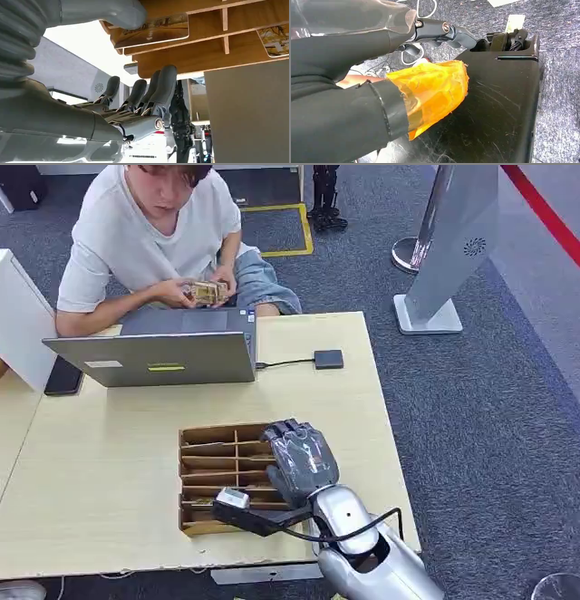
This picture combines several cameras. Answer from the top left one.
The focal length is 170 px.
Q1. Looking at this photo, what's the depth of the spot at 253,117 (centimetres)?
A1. 25.2 centimetres

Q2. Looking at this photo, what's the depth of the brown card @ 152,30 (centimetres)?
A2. 12.4 centimetres

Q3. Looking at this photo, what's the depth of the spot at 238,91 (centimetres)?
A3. 28.0 centimetres

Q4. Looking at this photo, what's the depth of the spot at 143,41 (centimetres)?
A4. 11.6 centimetres

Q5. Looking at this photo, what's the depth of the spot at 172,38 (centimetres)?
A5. 10.8 centimetres

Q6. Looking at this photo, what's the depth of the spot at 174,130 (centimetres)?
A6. 189.7 centimetres

